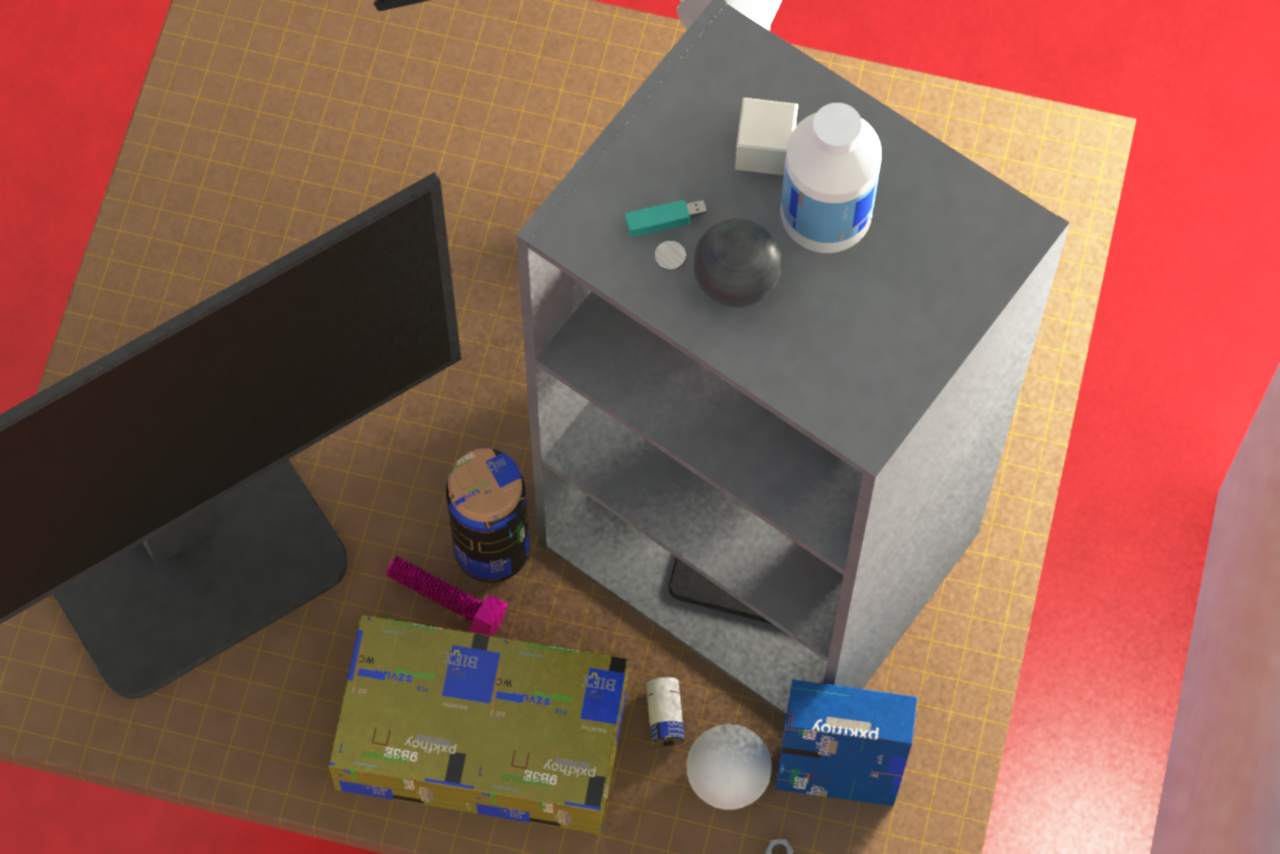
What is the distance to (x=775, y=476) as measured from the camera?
7.285 feet

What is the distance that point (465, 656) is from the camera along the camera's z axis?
2508 mm

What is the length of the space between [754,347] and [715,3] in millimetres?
252

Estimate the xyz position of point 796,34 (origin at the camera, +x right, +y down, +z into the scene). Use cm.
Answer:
(18.1, -45.3, 369.7)

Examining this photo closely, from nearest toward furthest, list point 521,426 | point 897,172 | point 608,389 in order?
point 897,172, point 608,389, point 521,426

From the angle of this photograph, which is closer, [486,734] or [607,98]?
[486,734]

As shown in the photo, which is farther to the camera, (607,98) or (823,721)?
(607,98)

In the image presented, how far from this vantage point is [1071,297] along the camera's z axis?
8.869 feet

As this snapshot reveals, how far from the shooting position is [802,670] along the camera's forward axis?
8.423ft

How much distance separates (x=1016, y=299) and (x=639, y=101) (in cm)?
28.0

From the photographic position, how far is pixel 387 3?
8.331 feet

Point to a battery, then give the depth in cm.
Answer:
(665,712), 253.6 cm

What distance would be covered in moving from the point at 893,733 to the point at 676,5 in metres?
1.520

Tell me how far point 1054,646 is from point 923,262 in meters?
1.411

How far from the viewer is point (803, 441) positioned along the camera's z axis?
2.231m

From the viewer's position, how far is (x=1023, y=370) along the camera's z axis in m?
2.296

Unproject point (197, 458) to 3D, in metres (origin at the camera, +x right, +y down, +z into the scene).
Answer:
(-0.337, 0.024, 2.442)

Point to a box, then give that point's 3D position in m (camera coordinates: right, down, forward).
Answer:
(845, 742), at (0.154, 0.236, 2.395)

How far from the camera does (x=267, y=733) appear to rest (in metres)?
2.555
